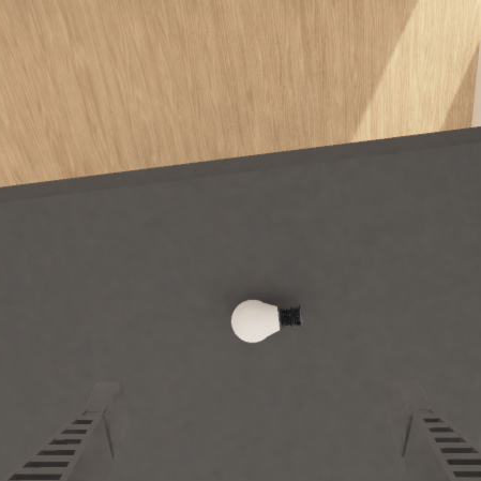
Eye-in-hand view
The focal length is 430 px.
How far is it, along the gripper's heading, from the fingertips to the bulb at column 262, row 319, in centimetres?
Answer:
10.4
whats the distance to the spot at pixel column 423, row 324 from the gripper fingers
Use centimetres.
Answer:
17.7
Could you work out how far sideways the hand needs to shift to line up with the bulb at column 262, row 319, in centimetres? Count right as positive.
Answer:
+0.2
